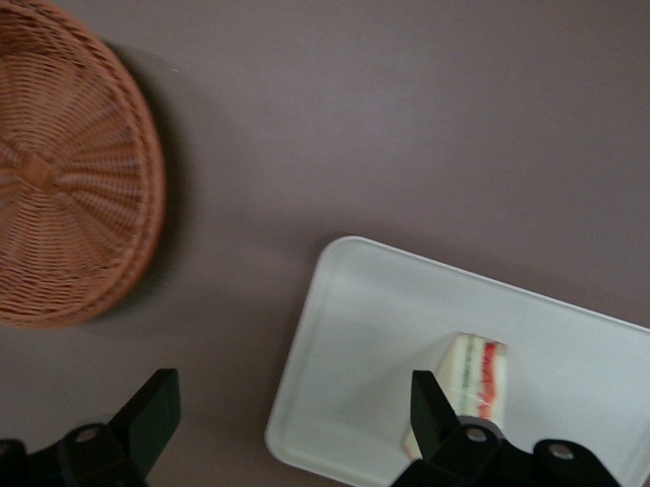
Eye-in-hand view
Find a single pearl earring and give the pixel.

I can't see the single pearl earring here.

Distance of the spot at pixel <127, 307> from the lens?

Its depth is about 42.0 centimetres.

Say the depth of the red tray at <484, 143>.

The camera can't see the red tray from here.

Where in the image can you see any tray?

<354, 344>

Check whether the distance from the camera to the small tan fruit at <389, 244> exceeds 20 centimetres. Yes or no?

I can't tell, because I don't see any small tan fruit.

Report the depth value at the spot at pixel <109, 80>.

The depth is 31.7 centimetres.

